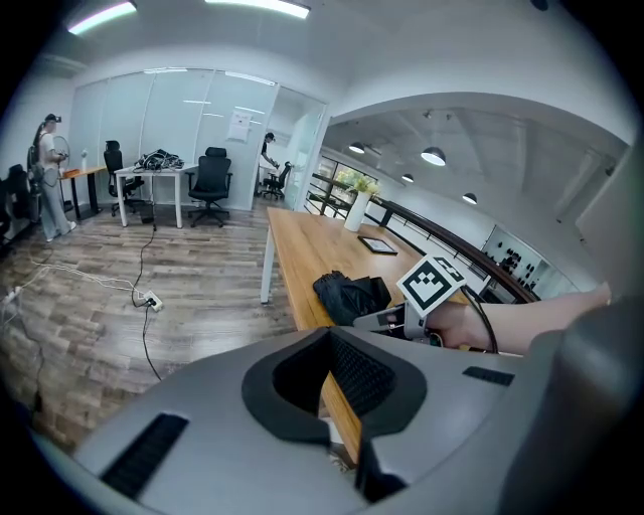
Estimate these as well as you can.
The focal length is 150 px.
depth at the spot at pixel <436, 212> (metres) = 6.00
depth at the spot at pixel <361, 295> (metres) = 0.29
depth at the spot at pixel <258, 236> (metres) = 2.04
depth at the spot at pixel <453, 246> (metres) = 0.91
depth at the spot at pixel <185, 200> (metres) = 2.10
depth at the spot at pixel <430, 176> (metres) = 5.61
